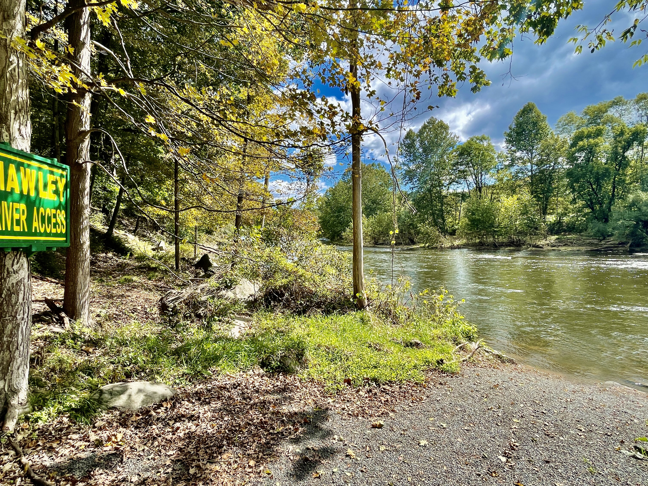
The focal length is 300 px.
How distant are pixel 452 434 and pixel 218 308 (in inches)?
203

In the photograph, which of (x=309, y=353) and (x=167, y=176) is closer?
(x=309, y=353)

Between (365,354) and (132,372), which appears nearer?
(132,372)

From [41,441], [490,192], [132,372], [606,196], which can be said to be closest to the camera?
[41,441]

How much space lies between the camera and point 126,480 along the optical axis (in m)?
2.43

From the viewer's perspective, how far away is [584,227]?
103ft

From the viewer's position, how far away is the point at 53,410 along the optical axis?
115 inches

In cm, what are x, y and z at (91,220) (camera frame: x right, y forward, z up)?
(-1177, 1588, 115)

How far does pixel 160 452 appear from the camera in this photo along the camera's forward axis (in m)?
2.78

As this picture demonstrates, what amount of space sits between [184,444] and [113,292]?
611cm

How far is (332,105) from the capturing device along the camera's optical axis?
3333 millimetres

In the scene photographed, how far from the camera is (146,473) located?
252 centimetres

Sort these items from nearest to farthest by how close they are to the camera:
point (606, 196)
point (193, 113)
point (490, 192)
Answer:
point (193, 113) < point (606, 196) < point (490, 192)

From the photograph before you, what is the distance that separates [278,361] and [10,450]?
290 cm

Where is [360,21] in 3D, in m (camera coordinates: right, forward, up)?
(0.42, 3.33, 2.45)

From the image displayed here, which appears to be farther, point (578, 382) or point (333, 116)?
point (578, 382)

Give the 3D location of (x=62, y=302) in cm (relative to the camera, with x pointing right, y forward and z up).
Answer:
(-445, 534, -102)

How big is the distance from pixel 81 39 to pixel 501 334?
10371mm

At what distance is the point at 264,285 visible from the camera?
834cm

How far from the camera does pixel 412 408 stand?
3817 millimetres

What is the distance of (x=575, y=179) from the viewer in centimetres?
3151

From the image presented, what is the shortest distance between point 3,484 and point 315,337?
409 centimetres

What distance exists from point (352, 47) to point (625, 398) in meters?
6.19
